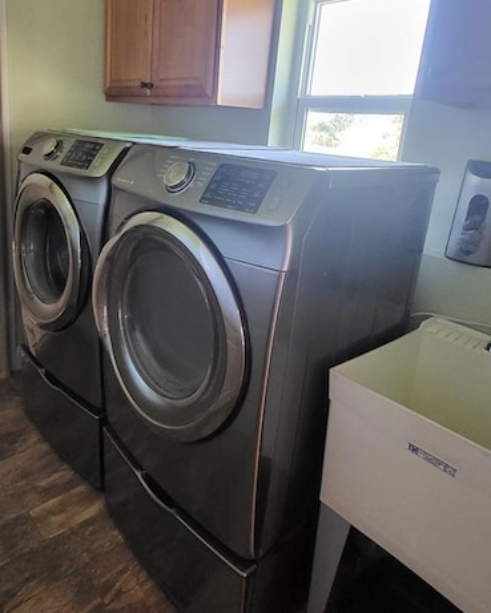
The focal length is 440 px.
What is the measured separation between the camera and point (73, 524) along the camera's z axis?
1.64 meters

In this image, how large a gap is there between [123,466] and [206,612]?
0.46 metres

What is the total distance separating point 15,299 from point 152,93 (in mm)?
1267

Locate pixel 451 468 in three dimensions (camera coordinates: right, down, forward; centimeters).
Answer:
(38, 29, 93)

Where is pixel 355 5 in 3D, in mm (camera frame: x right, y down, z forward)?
(428, -1177, 1593)

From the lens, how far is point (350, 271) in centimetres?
108

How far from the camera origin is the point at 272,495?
1.16 m

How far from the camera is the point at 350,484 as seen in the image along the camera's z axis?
1.12 metres

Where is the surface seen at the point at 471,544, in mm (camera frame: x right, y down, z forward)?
(418, 433, 962)

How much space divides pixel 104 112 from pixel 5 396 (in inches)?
62.6

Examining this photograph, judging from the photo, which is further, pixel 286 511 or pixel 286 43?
pixel 286 43

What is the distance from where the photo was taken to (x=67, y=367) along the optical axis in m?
1.68

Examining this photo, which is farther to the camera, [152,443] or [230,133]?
[230,133]

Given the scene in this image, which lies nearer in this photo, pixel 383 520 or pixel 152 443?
pixel 383 520

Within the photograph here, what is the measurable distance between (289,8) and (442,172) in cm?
94

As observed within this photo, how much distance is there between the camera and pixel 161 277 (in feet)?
4.08

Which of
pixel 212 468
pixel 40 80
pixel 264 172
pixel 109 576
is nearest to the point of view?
pixel 264 172

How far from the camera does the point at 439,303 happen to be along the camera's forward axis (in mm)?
1476

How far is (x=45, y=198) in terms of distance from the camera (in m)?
1.47

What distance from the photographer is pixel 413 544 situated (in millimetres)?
1059

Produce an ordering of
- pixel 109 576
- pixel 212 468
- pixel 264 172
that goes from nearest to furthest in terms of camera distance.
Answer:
pixel 264 172, pixel 212 468, pixel 109 576

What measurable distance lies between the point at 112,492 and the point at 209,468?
23.8 inches

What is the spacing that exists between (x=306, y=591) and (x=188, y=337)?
0.88 m
